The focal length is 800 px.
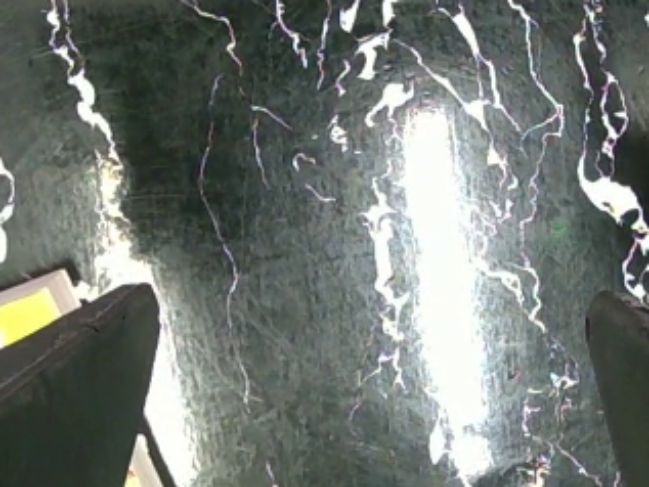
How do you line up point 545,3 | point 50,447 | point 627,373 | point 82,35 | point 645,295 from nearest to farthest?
point 50,447, point 627,373, point 82,35, point 545,3, point 645,295

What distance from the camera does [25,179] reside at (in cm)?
29.6

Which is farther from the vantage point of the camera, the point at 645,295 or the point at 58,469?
the point at 645,295

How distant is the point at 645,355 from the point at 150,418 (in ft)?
0.768

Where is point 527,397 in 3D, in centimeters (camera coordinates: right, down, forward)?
(8.7, 6.6, 33.8)

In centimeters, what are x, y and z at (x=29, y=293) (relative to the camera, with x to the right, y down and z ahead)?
(-9.7, 1.6, 27.2)

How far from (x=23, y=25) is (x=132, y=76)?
41mm

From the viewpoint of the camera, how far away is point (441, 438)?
1.099 feet

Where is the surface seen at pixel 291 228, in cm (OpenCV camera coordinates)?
(-1.2, -0.6, 31.2)

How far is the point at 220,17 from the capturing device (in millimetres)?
295

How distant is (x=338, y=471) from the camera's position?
0.331 metres

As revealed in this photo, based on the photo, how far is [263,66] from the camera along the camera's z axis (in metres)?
0.301

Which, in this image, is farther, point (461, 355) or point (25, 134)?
point (461, 355)

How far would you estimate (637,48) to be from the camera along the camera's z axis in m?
0.320

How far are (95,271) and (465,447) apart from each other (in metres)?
0.167

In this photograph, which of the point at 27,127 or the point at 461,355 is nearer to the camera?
the point at 27,127

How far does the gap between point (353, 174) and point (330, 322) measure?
2.33 inches

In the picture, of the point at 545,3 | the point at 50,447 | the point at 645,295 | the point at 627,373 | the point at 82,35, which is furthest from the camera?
the point at 645,295

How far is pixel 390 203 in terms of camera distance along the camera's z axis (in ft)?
1.036

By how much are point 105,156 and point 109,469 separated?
18.9 cm

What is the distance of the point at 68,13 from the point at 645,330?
239 millimetres

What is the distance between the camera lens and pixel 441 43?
308 millimetres

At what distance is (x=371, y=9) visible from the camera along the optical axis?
0.302 meters
